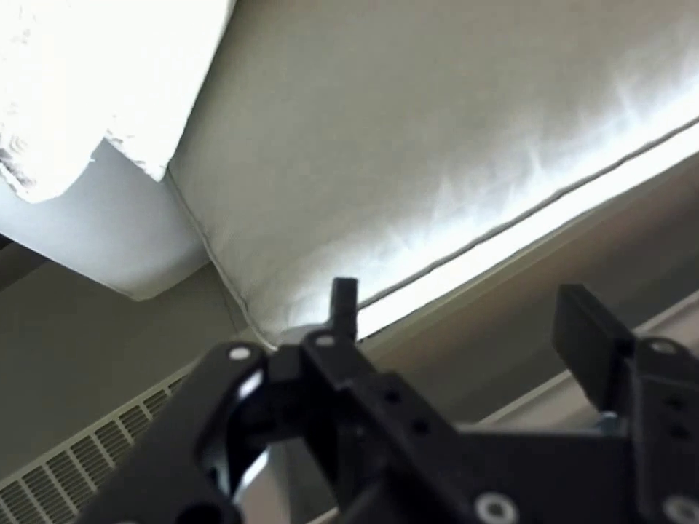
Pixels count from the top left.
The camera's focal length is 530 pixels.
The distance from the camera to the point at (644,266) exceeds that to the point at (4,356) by 218 mm.
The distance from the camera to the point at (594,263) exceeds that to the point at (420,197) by 904 mm.
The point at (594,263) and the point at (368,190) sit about 1113 mm from each other.
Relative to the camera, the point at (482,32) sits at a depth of 563 mm.
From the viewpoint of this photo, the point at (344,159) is 566 mm away.
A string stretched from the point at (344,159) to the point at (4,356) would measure 1039 mm.
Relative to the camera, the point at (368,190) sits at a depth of 558 mm.
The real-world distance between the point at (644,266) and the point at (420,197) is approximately 1113 mm.
